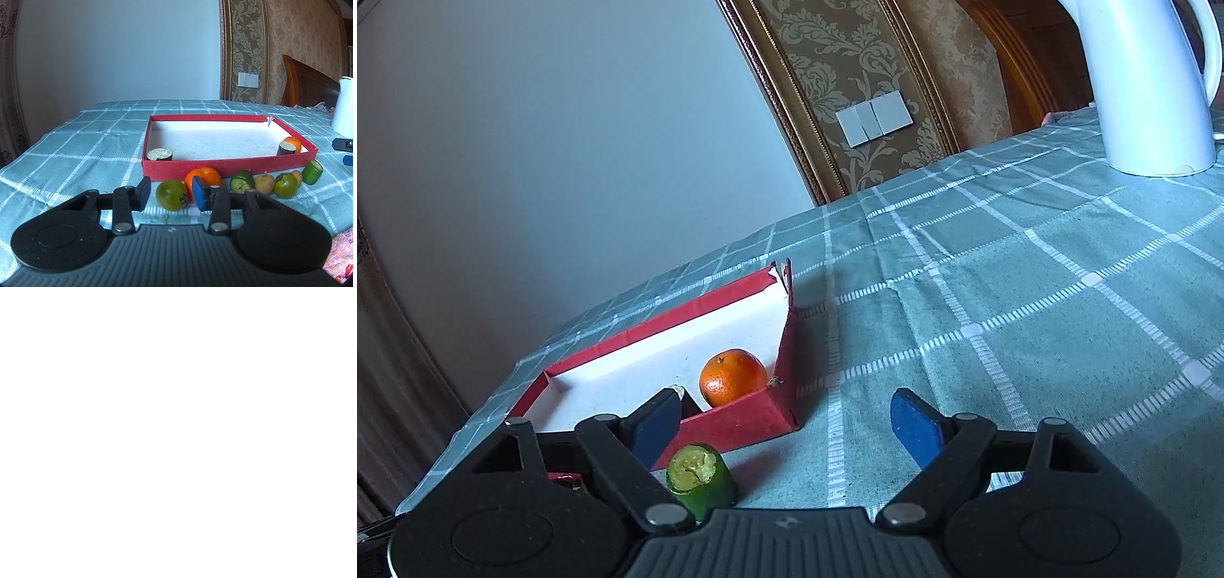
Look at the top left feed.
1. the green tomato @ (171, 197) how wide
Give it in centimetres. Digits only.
3.2
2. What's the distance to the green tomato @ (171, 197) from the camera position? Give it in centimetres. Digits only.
15.5
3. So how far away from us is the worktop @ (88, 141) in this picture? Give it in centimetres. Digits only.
32.3
